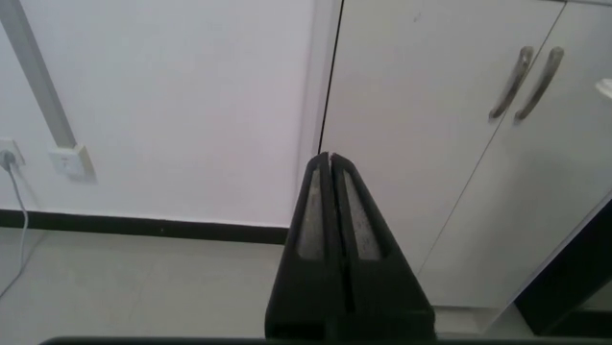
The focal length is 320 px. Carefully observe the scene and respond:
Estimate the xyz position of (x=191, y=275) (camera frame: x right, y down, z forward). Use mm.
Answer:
(-319, 287, 866)

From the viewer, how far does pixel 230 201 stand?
0.885 meters

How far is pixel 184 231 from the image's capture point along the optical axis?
3.041 ft

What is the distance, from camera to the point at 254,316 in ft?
2.645

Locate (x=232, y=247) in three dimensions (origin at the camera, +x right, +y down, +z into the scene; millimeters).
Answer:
(-224, 227, 944)

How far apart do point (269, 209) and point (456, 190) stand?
52.8 centimetres

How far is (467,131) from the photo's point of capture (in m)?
0.460

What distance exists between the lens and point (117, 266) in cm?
85.9

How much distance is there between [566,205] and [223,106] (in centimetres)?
70.7

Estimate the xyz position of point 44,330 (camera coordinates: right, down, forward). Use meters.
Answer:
(-0.620, 0.374, 0.726)

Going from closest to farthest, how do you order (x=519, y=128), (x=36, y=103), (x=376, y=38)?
1. (x=376, y=38)
2. (x=519, y=128)
3. (x=36, y=103)

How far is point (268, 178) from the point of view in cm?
84.2

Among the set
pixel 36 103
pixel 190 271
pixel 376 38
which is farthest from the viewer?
pixel 190 271

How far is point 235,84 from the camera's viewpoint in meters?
0.696

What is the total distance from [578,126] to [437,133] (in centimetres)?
21.4

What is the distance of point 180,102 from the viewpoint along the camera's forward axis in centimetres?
71.6

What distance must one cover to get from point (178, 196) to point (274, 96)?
40.2 centimetres

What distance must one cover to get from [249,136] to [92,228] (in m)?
0.566

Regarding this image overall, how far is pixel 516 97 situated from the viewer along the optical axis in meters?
0.432

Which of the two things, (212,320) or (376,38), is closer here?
(376,38)

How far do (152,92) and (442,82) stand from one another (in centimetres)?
60.1

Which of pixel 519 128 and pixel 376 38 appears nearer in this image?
pixel 376 38

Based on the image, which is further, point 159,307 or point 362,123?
point 159,307
